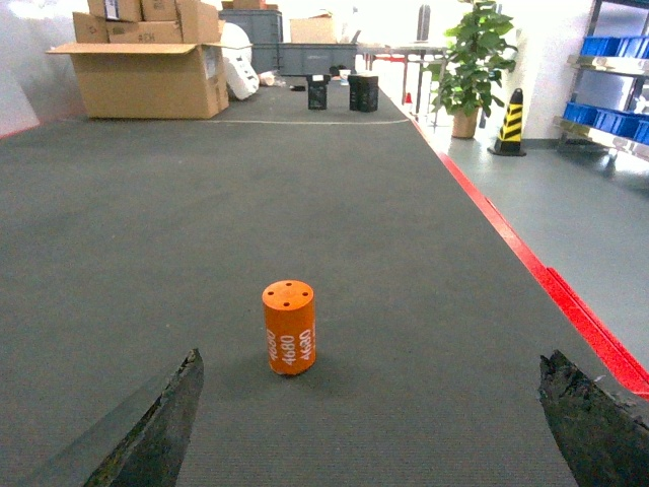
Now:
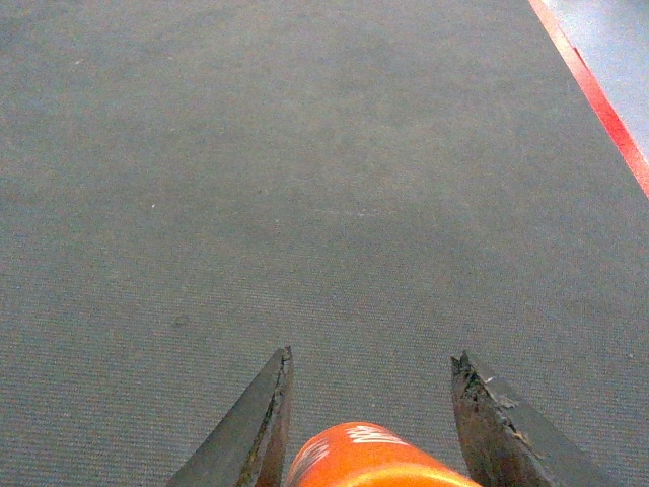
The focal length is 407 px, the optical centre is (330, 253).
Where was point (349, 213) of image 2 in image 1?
[317, 319]
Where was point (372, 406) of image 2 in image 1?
[337, 447]
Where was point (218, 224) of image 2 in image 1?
[217, 334]
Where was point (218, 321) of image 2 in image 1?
[217, 398]
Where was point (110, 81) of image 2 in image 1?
[136, 247]
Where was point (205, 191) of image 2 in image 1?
[207, 313]
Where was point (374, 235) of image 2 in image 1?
[336, 332]
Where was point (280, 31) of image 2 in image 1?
[264, 205]
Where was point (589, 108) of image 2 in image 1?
[498, 235]
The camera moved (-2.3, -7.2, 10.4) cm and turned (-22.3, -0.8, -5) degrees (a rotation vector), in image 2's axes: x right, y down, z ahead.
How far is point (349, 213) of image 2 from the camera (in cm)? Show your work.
In image 1: (317, 319)
Lens distortion: small
With the camera's turn undone = (317, 319) rotated by (22.3, 0.8, 5) degrees = (324, 157)
Shift in y = 157 − 213 = -56 px
Pixels from centre = 157 − 253 = -96 px
Depth = (focal length × move down − pixels from centre × move ahead) / shift = (407 × (-7.2) − (-96) × 10.4) / (-56) = (-2930.4 − (-998.4)) / (-56) = -1932 / (-56) = 34.5 cm
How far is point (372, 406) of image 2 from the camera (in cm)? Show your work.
In image 1: (337, 447)
Lens distortion: small
With the camera's turn undone = (337, 447) rotated by (22.3, 0.8, 5) degrees = (333, 276)
Shift in y = 276 − 406 = -130 px
Pixels from centre = 276 − 253 = 23 px
Depth = (focal length × move down − pixels from centre × move ahead) / shift = (407 × (-7.2) − 23 × 10.4) / (-130) = (-2930.4 − 239.2) / (-130) = -3169.6 / (-130) = 24.4 cm
